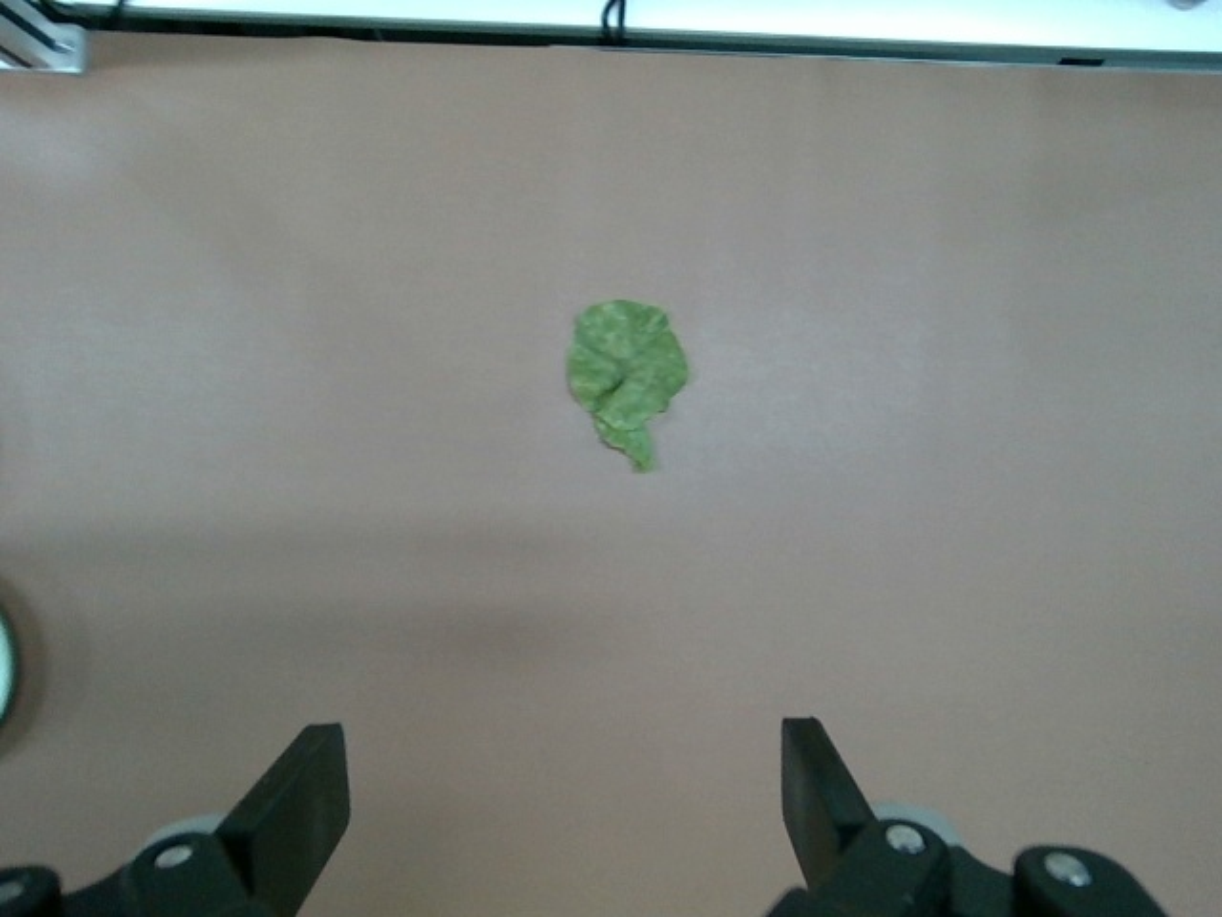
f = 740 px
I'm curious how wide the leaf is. About 94 mm.
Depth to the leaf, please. About 639 mm.
